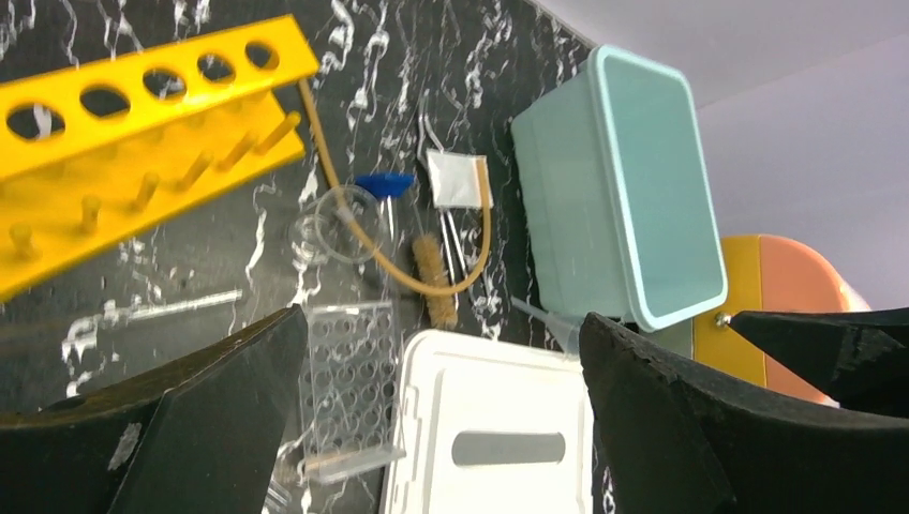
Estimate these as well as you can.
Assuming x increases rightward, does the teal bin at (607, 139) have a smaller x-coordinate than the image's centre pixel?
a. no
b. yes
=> a.
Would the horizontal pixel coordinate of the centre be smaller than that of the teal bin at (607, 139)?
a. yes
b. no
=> a.
